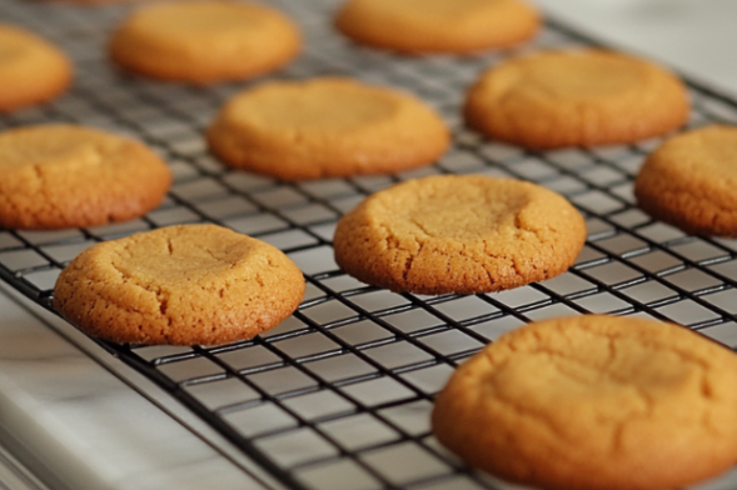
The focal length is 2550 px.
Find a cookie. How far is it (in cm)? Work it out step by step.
Location: (459, 235)
Edge pixels: (333, 240), (584, 230)
Apparent span = √((584 - 333)² + (240 - 230)²) = 251 px
Real span ≈ 6.4 cm
Depth = focal length × real span / apparent span = 2550 × 6.4 / 251 = 65.0 cm
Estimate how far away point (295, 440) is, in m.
0.573
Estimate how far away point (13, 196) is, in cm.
68.9
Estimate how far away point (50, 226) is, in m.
0.689
